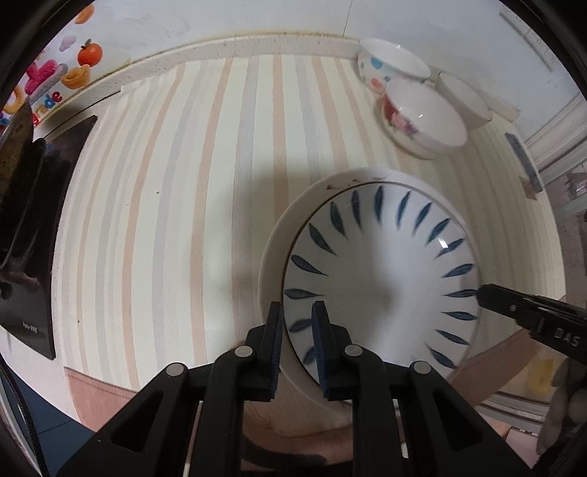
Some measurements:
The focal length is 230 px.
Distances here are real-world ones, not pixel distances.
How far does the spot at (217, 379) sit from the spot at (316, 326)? Close to 50 mm.
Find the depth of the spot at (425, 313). It's about 169 mm away.
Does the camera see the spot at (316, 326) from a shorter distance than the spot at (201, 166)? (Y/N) Y
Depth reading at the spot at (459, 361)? 139 mm from the camera.
